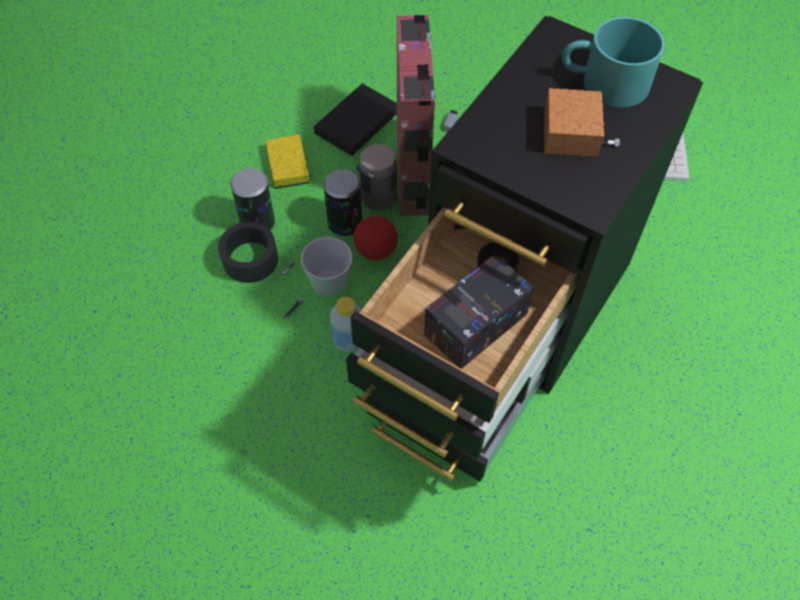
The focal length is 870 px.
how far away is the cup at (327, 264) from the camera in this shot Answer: 1.57 metres
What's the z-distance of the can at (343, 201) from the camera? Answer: 1.53 metres
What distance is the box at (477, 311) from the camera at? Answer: 1.13 metres
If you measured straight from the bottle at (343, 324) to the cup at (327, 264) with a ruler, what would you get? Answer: 0.19 metres
